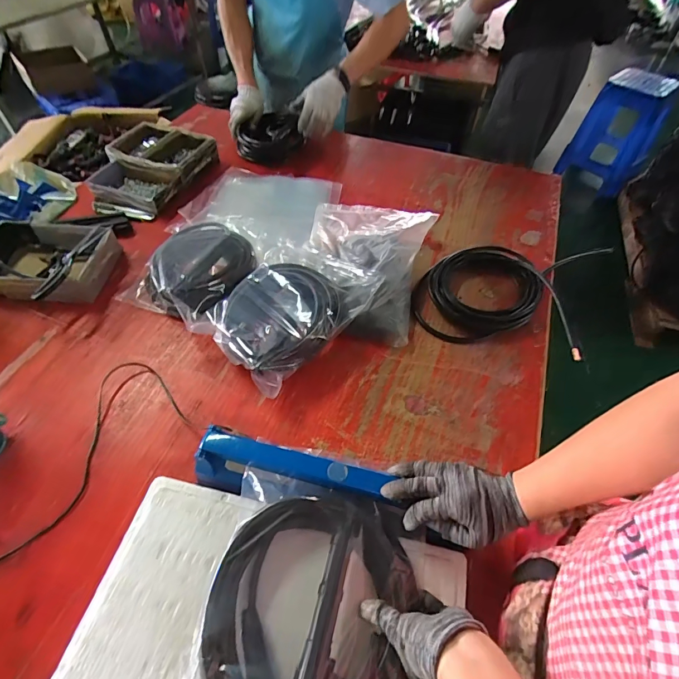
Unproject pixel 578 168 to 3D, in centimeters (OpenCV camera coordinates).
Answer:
(114.8, -82.2, 189.7)

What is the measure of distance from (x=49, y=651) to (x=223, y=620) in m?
0.268

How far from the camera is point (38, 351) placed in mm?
731

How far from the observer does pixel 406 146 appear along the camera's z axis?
1.140 m

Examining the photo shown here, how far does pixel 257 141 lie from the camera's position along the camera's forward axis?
3.544 feet

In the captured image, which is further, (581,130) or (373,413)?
(581,130)

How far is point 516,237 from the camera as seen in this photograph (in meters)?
0.940

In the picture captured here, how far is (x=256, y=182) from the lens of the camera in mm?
1069

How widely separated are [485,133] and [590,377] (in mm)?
939

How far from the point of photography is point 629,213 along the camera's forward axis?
66.29 inches

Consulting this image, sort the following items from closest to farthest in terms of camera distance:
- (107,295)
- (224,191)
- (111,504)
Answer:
(111,504) → (107,295) → (224,191)

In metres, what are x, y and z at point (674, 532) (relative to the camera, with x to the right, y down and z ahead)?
(0.183, 0.106, 0.217)

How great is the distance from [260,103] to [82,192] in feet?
1.876

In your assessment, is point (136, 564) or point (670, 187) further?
point (670, 187)

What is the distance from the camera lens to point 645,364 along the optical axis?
4.689 ft

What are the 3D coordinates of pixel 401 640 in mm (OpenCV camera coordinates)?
(56, 272, 358)

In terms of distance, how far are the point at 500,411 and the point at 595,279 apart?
4.273 feet

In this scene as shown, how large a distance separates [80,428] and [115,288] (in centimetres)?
30.2

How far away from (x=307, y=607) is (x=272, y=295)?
48.6 centimetres

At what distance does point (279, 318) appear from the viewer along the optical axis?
2.293 ft

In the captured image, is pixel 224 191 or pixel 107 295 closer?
pixel 107 295

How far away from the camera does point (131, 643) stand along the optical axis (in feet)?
1.422

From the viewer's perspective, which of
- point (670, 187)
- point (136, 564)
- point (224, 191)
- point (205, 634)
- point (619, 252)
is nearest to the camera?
point (205, 634)
